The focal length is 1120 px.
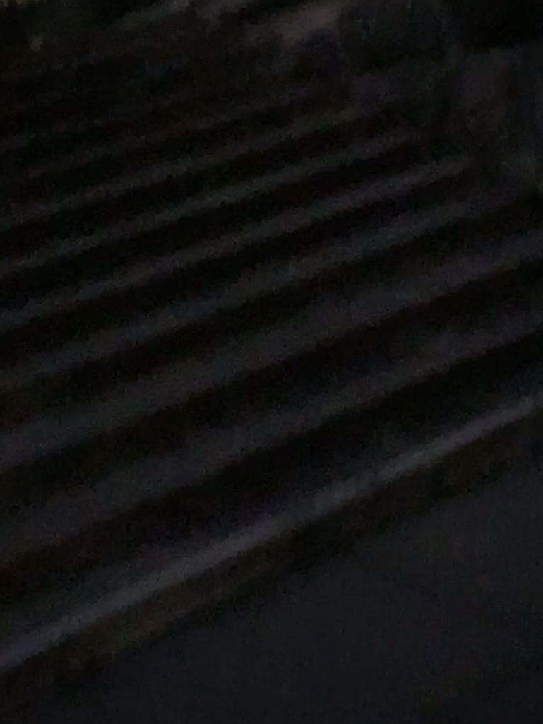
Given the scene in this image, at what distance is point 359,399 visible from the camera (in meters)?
3.70

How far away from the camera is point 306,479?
3.51 metres

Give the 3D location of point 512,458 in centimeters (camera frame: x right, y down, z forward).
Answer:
(75, 30, 353)

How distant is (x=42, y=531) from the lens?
3221 mm

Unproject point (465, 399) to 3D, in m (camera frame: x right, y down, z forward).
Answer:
(0.66, 0.13, 3.83)

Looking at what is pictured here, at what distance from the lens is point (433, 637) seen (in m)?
2.63

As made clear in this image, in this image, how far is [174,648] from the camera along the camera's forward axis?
2849 millimetres

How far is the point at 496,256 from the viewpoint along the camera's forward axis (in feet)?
14.4

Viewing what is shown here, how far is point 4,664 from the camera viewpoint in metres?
2.82

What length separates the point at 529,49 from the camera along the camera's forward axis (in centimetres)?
469

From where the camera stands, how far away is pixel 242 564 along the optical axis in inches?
124
